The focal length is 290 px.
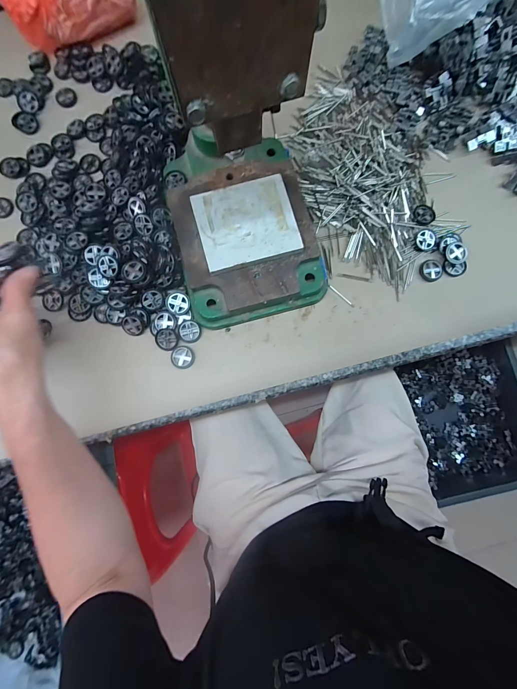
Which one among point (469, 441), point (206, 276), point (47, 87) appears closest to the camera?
point (206, 276)

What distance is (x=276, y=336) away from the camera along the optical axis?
0.352 metres

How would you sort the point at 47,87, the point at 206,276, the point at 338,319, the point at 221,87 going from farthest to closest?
the point at 47,87 > the point at 338,319 > the point at 206,276 > the point at 221,87

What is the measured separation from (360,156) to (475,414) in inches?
34.01

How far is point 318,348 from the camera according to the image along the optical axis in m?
0.352

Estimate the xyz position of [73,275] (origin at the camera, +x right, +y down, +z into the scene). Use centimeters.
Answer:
(-22.7, -8.5, 35.3)

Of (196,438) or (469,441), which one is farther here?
(469,441)

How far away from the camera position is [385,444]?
1.582ft

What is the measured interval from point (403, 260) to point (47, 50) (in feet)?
1.868

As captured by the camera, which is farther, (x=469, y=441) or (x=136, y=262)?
(x=469, y=441)

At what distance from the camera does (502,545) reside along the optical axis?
3.567ft

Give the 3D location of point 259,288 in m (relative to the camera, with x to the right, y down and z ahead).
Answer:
(0.001, -0.063, 0.321)

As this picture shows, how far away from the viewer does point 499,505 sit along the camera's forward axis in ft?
3.590

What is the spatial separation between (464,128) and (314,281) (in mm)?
296

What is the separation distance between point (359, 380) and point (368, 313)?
0.755ft

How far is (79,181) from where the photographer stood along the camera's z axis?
37.9 centimetres

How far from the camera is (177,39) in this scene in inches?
5.13

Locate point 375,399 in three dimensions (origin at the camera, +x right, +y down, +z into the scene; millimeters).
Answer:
(213, 100, 524)

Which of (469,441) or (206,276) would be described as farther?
(469,441)

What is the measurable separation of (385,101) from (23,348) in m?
0.520

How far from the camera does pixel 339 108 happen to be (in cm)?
39.3

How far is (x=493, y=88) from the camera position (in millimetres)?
374

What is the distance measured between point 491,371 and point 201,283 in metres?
0.922
